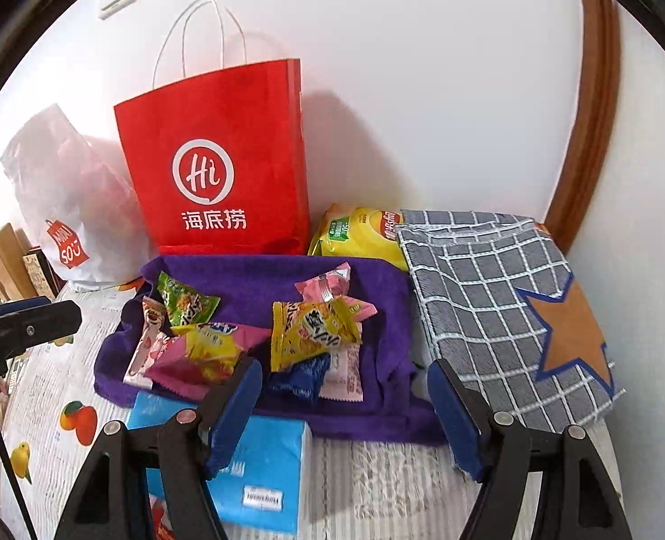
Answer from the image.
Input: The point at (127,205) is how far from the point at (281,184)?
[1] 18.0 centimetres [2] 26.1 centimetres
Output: 2
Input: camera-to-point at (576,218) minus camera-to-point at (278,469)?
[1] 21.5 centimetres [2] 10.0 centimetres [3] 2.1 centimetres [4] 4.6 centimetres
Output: 1
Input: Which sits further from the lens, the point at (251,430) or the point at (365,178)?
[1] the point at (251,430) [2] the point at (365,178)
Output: 2
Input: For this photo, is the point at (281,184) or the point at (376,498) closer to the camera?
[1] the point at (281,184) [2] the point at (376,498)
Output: 2
